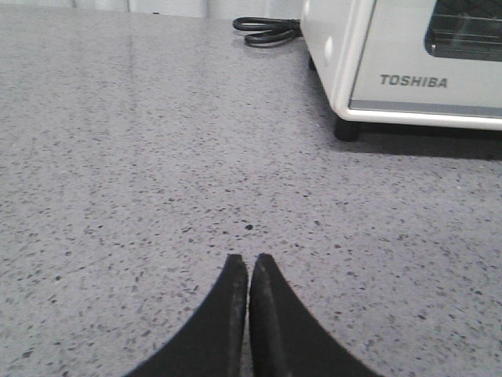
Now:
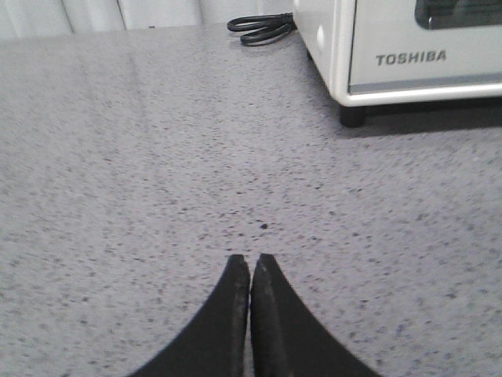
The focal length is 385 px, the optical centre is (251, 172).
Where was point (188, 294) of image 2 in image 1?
[165, 285]
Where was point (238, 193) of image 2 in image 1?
[227, 191]
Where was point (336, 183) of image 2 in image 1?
[323, 193]
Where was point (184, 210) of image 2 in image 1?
[171, 200]
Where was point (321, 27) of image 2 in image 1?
[330, 38]
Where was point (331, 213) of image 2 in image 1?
[316, 222]
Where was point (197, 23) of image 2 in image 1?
[202, 16]
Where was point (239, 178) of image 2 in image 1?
[229, 176]
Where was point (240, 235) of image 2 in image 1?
[224, 232]
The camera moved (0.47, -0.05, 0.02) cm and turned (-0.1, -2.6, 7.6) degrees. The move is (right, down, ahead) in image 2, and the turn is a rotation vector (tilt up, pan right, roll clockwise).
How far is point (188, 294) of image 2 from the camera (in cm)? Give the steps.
Match in image 1: (165, 285)
Lens distortion: small
Without the rotation = (165, 285) rotated by (0.1, 2.6, -7.6) degrees = (199, 292)
Disparity in x = 199 - 188 = 11 px
Pixels from centre = 199 - 251 = -52 px
Depth = (focal length · move right - pixels from centre · move ahead) / disparity = (385 · 0.47 - (-52) · 0.02) / 11 = (180.95 - (-1.04)) / 11 = 181.99 / 11 = 16.5 cm
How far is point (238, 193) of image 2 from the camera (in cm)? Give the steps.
Match in image 1: (227, 191)
Lens distortion: small
Without the rotation = (227, 191) rotated by (0.1, 2.6, -7.6) degrees = (247, 192)
Disparity in x = 247 - 238 = 9 px, too small to triangulate
Estimated depth ≈ 22.1 cm
